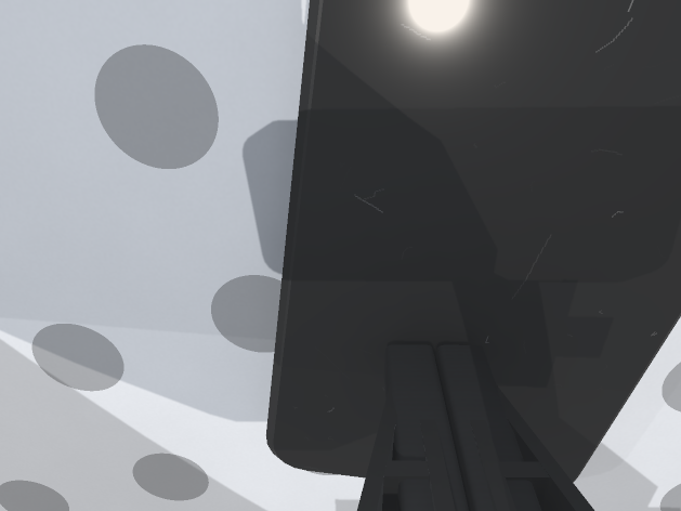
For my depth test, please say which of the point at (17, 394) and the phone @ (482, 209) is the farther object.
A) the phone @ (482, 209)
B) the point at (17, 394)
B) the point at (17, 394)
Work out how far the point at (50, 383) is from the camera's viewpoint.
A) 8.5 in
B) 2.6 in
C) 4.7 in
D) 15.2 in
C) 4.7 in
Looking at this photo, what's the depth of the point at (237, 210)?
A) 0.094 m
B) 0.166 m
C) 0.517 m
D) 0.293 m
A) 0.094 m
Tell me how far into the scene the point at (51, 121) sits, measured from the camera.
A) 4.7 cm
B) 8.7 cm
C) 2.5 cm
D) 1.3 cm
B) 8.7 cm
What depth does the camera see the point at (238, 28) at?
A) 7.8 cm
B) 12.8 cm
A) 7.8 cm
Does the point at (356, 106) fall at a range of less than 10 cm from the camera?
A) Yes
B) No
A) Yes
